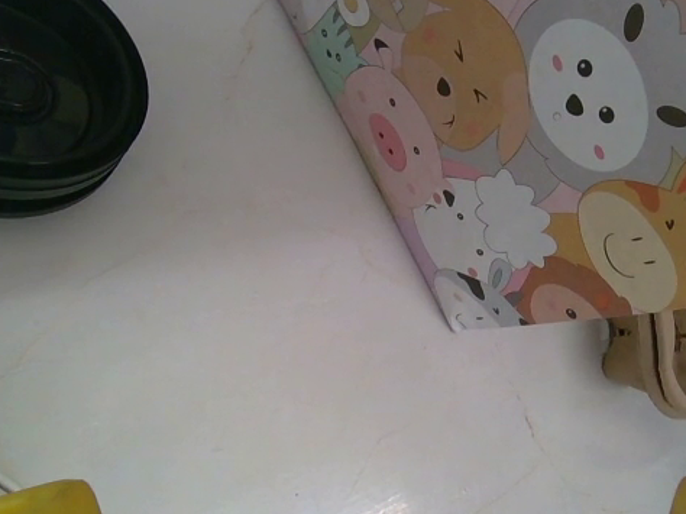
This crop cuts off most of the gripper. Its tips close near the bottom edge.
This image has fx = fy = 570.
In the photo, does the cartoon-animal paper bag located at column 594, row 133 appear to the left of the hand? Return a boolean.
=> false
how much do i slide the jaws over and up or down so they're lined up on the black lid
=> 4.9 in to the left; 2.1 in up
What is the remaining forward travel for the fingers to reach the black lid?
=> ~5.5 in
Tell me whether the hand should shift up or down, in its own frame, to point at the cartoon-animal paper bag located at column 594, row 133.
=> up
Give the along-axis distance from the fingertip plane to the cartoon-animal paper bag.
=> ~4.6 in
